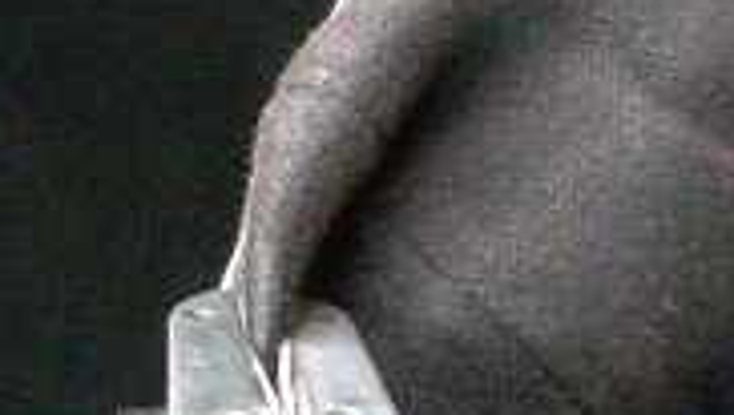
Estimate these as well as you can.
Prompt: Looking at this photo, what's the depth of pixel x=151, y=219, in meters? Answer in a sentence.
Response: From where the picture was taken, pixel x=151, y=219 is about 1.37 m away.

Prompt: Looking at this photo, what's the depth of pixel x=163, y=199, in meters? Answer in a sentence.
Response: From where the picture was taken, pixel x=163, y=199 is about 1.38 m away.

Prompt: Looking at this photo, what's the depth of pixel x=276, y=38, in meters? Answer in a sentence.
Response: From where the picture was taken, pixel x=276, y=38 is about 1.50 m away.

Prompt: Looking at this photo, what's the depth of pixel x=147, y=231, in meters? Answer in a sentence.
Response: From where the picture was taken, pixel x=147, y=231 is about 1.37 m away.

